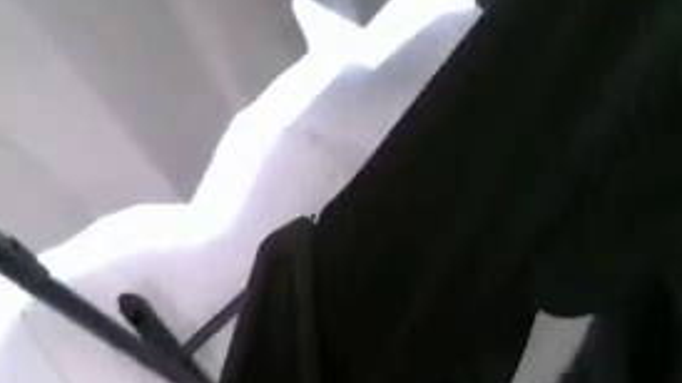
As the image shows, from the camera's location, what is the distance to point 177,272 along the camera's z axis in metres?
1.220

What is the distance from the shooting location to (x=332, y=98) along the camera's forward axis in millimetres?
1308

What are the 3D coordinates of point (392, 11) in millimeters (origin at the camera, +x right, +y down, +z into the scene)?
(78, -284, 1351)

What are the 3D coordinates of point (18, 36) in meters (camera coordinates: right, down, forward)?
(-0.358, -0.172, 0.888)

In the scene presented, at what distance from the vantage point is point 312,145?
4.208 feet

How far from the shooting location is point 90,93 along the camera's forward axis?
1.012 meters

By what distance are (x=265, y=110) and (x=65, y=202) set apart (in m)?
0.352

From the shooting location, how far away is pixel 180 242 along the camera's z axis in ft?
4.047

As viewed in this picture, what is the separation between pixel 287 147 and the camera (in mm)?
1283

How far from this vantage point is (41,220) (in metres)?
1.103

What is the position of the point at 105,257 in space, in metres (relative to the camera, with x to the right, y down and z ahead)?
(-0.361, 0.103, 1.214)

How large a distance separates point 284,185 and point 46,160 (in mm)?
377

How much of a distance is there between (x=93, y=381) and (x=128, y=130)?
0.378 metres

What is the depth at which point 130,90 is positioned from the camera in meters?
1.062

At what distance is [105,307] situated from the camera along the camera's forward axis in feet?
3.924
